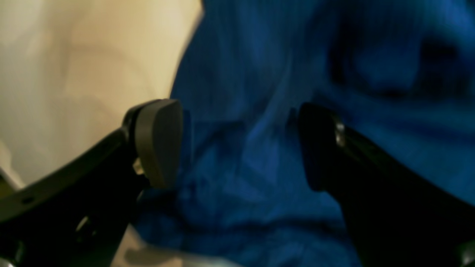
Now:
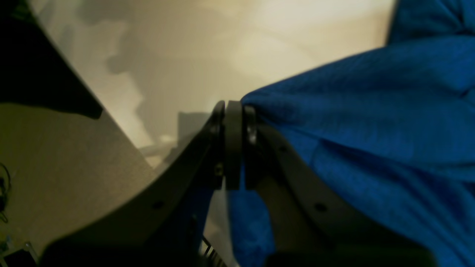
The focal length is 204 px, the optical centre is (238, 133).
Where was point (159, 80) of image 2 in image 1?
[6, 115]
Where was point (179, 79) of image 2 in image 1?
[19, 108]
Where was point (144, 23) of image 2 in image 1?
out of view
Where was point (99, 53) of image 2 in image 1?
out of view
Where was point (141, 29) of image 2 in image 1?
out of view
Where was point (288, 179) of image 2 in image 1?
on the gripper
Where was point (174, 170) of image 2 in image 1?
on the gripper
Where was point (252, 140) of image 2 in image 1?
on the gripper
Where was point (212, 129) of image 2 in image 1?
on the gripper
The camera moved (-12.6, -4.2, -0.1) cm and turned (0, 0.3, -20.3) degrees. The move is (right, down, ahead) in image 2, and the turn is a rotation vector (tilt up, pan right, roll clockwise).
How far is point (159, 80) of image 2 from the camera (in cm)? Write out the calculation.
Match in image 1: (6, 115)
Lens distortion: too large to triangulate
Depth by eye ≈ 18.5 cm
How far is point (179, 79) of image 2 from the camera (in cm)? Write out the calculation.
Match in image 1: (19, 108)
Lens distortion: small
Without the rotation = (19, 108) rotated by (0, -0.3, 20.3) degrees = (39, 33)
Parallax in x = 39 - 179 = -140 px
Pixels from centre = 39 - 238 = -199 px
Depth = (focal length · move right - pixels from centre · move ahead) / parallax = (204 · (-12.6) - (-199) · (-0.1)) / (-140) = (-2570.4 - 19.9) / (-140) = -2590.3 / (-140) = 18.5 cm
